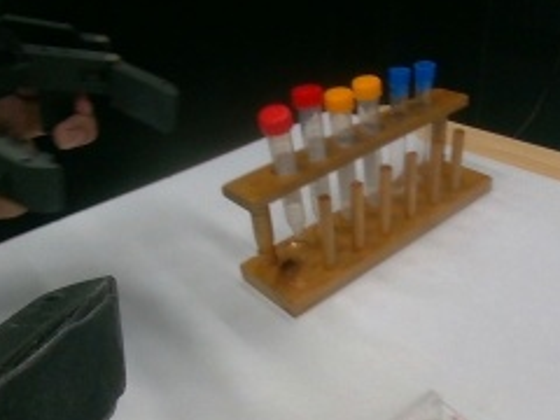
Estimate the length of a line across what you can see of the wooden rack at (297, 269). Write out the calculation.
Actual size: about 10.1 cm
Edges: (333, 139), (387, 258)
Size in pixels = sqrt((387 - 333)^2 + (258 - 139)^2) = 131 px
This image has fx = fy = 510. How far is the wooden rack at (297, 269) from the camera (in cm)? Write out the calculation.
Distance = focal length * actual size / size in pixels = 510 * 10.1 / 131 = 39.3 cm
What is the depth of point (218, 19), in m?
1.245
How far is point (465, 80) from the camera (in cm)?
158.6
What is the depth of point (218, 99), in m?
1.338
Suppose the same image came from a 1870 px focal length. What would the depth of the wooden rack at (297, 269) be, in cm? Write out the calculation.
Distance = focal length * actual size / size in pixels = 1870 * 10.1 / 131 = 144.2 cm
